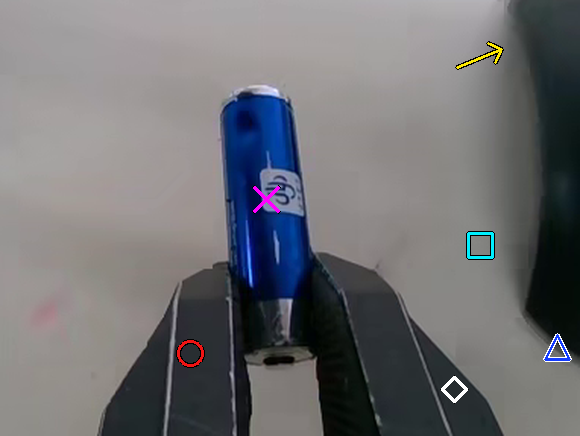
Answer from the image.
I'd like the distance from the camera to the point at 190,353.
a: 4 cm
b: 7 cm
b: 7 cm
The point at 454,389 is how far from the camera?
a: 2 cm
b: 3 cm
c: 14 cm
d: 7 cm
d: 7 cm
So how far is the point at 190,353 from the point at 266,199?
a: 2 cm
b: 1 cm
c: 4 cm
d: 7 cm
c: 4 cm
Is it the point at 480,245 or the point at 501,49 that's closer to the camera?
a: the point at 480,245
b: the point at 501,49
a: the point at 480,245
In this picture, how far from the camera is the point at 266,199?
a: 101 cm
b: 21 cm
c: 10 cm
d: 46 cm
c: 10 cm
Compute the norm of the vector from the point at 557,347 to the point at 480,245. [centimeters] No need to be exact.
3 cm
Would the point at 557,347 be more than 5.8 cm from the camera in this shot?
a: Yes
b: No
a: Yes
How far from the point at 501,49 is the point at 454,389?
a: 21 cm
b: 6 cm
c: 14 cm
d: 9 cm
c: 14 cm
